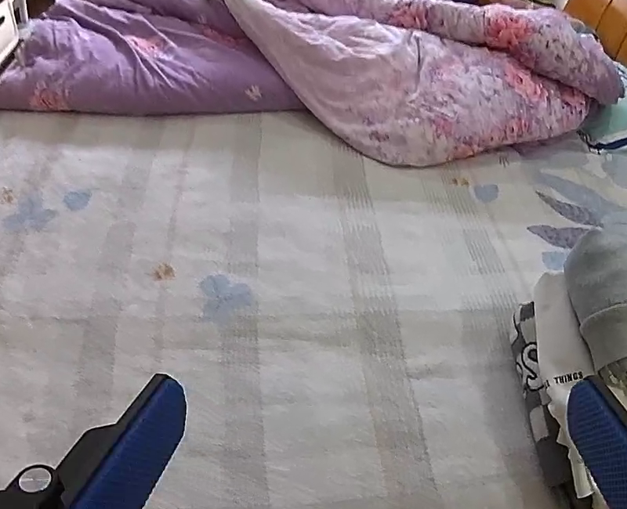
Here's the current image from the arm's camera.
**Question:** Between the crumpled purple duvet @ [346, 63] and the bed @ [259, 368], what's the distance?
**Answer:** about 0.681 m

**Question:** how far away is the bed @ [259, 368] from the camera in this shot
**Answer:** about 0.658 m

**Question:** How far does the crumpled purple duvet @ [346, 63] lie from the point of view of this shot?
**Answer:** about 0.995 m

**Question:** How much more depth does the surface at [277, 109] have than the surface at [128, 232]?
**Answer:** about 0.262 m

**Question:** What's the depth of the surface at [311, 137] in this frame?
**Answer:** about 1.016 m

**Question:** Is the surface at [606, 366] or is the surface at [1, 211] the farther one from the camera?
**Answer:** the surface at [1, 211]

**Question:** I'm wondering how far the surface at [606, 366] is from the surface at [128, 232].
**Answer:** about 0.753 m

**Question:** If I'm looking through this camera, how far away is the surface at [362, 407]?
**Answer:** about 0.631 m

